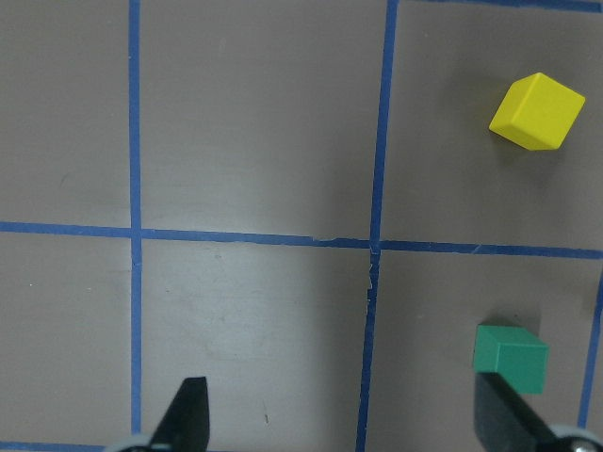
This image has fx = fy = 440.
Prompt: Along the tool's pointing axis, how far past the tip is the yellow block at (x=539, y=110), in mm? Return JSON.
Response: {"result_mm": 238}

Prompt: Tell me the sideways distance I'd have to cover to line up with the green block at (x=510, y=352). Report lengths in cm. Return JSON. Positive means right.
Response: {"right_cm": 18.0}

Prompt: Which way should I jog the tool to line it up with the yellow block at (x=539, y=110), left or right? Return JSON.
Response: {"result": "right"}

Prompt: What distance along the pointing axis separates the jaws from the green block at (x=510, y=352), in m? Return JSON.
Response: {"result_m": 0.244}

